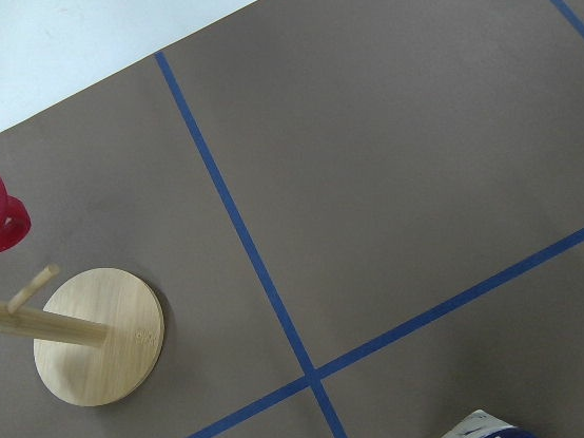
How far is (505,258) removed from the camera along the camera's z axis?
17.20 inches

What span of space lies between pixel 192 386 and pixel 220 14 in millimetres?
476

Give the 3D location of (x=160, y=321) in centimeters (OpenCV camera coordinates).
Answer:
(-12.2, 9.5, 45.8)

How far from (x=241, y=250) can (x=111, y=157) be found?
0.18m

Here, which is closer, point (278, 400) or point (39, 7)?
point (278, 400)

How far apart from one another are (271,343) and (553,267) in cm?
26.1

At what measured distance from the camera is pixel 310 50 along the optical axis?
537mm

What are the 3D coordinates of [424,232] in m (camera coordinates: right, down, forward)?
(0.124, 0.013, 0.456)

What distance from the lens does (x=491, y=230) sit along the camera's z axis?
0.45m

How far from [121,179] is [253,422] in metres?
0.28

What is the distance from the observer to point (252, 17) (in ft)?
1.85

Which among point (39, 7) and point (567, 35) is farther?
point (39, 7)

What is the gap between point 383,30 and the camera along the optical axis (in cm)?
53.1

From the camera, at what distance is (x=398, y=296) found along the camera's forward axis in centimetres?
44.2

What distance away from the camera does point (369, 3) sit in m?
0.54

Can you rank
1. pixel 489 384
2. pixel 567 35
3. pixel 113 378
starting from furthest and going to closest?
1. pixel 567 35
2. pixel 113 378
3. pixel 489 384

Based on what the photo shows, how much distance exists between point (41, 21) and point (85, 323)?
20.24 inches

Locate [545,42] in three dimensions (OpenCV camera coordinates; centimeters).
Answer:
(25.8, -17.9, 49.6)

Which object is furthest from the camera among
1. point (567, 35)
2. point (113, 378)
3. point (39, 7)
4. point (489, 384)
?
point (39, 7)

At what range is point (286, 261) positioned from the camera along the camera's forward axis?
46.8cm

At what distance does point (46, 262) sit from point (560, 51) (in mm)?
564

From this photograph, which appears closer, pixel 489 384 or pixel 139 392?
pixel 489 384

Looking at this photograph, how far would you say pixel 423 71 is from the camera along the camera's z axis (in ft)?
1.67
